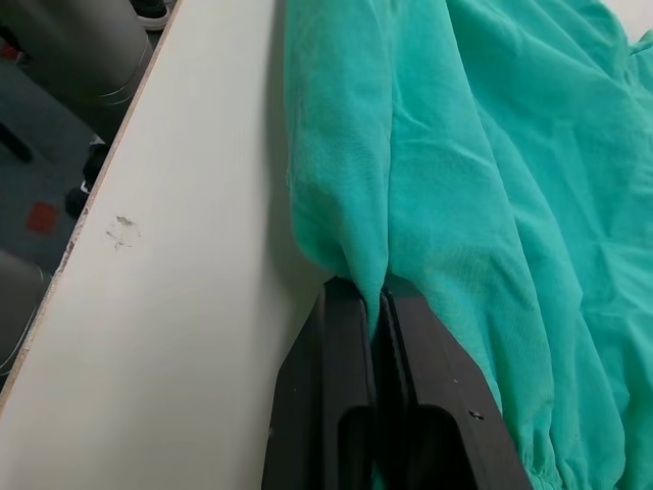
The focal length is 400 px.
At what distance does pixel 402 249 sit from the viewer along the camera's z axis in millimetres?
97

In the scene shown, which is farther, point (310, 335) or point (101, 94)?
point (101, 94)

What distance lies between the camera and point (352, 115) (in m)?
0.096

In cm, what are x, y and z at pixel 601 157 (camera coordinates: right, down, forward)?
(11.1, -3.5, 15.8)

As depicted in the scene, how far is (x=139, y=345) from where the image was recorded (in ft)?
0.347

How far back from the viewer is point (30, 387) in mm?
94

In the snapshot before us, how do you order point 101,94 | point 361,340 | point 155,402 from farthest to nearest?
point 101,94, point 155,402, point 361,340

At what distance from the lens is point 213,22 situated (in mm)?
146

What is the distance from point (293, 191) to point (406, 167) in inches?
1.34

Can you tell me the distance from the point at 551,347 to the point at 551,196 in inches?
2.63

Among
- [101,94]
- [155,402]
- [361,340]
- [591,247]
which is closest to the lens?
[361,340]

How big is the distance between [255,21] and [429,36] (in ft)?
0.219

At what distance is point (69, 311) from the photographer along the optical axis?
10.2cm

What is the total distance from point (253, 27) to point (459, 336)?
0.433ft

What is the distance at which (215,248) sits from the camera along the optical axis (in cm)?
12.0

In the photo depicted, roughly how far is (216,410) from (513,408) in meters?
0.075

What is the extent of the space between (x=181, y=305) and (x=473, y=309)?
0.078 meters

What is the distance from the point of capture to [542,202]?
14.0 cm

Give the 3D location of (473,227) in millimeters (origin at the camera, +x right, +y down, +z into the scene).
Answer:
(39, -5, 105)

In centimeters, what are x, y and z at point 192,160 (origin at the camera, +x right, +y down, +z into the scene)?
(-4.1, -2.6, 12.6)

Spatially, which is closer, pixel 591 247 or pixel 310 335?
pixel 310 335

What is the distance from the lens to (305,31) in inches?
4.35

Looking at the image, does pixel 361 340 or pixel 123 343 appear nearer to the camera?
pixel 361 340
